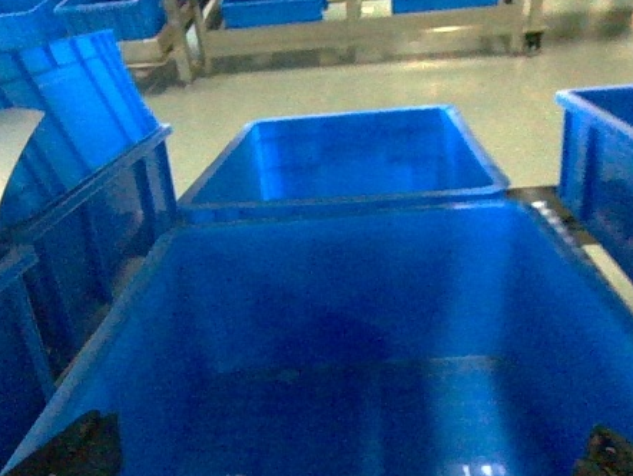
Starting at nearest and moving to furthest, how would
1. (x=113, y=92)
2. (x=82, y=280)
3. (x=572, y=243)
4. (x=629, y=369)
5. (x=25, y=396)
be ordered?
(x=629, y=369), (x=572, y=243), (x=25, y=396), (x=82, y=280), (x=113, y=92)

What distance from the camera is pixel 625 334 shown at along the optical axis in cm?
31.3

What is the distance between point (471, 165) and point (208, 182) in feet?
0.980

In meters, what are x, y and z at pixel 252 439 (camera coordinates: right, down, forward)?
(-0.055, 0.175, 0.485)

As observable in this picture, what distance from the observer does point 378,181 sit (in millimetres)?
951

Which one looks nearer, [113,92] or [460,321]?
[460,321]

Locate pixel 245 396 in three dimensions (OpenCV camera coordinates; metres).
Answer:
(-0.067, 0.150, 0.535)

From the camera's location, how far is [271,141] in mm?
940

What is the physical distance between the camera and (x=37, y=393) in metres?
0.525

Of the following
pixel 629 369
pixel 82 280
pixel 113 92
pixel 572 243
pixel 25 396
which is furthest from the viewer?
pixel 113 92

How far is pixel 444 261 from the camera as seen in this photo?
0.525 metres

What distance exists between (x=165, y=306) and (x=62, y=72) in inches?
15.96

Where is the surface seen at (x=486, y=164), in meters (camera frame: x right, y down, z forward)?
(0.176, -0.076, 0.613)

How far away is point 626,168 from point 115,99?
2.179 ft

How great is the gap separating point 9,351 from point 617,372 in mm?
467

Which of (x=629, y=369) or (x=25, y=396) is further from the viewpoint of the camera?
(x=25, y=396)

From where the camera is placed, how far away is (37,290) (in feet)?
1.837

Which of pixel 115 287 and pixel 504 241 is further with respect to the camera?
pixel 115 287

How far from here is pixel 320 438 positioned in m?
0.480

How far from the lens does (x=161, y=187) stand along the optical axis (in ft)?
3.039

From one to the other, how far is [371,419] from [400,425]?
0.026 meters

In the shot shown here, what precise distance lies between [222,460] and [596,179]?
60.5 cm

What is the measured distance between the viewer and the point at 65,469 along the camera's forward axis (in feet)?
0.264
